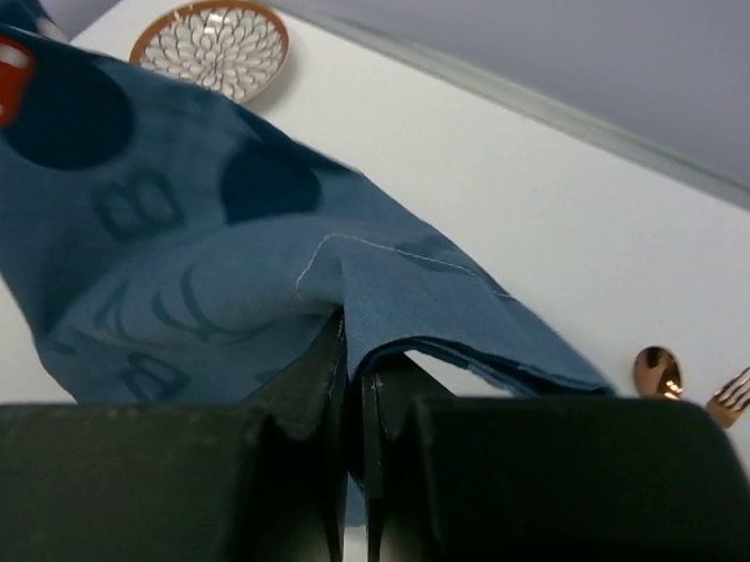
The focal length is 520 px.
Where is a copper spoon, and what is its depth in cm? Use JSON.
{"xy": [655, 363], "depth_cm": 45.8}
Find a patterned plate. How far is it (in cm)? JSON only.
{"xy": [222, 44], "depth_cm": 71.5}
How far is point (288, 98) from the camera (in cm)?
66.9
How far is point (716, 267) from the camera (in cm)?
51.9
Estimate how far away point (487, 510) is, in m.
0.03
